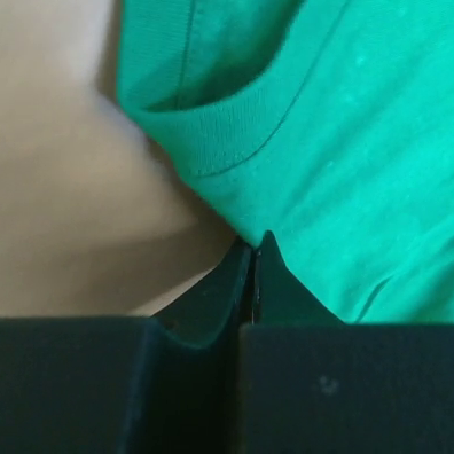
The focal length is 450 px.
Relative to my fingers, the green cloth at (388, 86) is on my right.
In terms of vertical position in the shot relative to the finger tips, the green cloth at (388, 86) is further up.
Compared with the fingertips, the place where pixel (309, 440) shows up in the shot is lower.
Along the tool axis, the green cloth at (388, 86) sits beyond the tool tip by 0.042 meters.
